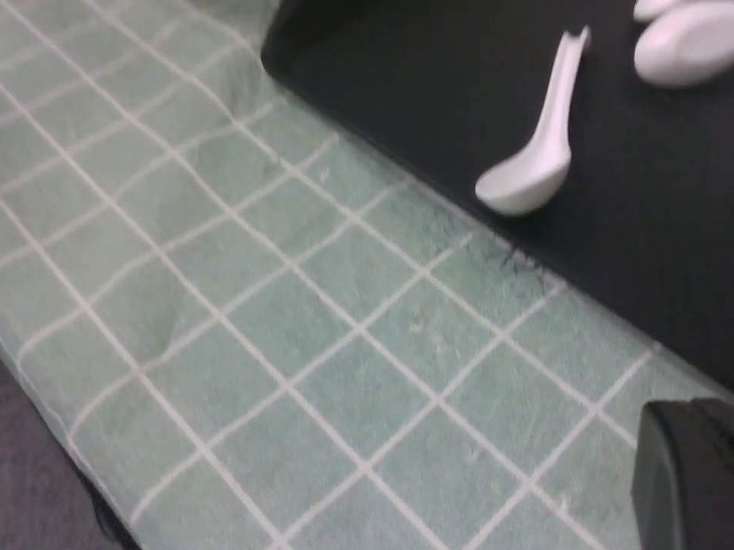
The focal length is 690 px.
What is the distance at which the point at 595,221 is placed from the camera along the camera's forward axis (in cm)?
32.7

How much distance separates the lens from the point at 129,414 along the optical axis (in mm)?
288

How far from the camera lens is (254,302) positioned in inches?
12.47

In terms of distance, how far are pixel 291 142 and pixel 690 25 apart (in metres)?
0.22

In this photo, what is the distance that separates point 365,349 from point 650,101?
21.5 centimetres

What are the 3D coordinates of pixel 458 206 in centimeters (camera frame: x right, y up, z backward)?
(4.4, 3.3, -33.3)

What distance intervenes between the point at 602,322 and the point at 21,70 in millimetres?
366

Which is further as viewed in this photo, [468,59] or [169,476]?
[468,59]

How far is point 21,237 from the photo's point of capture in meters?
0.35

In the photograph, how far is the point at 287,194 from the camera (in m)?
0.35

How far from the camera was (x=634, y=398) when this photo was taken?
27.2cm

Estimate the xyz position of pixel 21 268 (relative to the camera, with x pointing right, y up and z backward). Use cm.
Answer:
(-16.2, 0.3, -34.0)

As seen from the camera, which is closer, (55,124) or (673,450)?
(673,450)

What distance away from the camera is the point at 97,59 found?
43.3 cm

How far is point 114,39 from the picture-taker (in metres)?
0.44

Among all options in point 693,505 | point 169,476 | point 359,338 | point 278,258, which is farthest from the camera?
point 278,258

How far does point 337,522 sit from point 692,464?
18.6 cm

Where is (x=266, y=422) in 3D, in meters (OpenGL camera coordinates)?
(-0.040, -0.059, -0.281)

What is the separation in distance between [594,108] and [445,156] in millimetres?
89

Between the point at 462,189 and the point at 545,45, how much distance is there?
0.421ft

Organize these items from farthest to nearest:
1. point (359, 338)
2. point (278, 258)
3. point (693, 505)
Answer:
point (278, 258), point (359, 338), point (693, 505)

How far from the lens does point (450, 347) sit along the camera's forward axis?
0.965 feet
